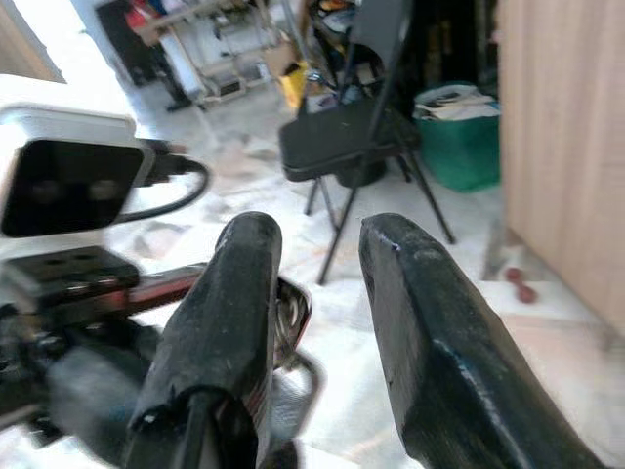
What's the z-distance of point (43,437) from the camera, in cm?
Somewhere near 13 centimetres.
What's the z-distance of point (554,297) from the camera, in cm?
Somewhere near 86 centimetres.
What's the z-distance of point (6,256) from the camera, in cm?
Somewhere near 14 centimetres.
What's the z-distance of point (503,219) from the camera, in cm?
Somewhere near 104 centimetres.
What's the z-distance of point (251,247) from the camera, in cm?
Somewhere near 7 centimetres.
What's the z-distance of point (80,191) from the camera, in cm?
Somewhere near 14 centimetres.
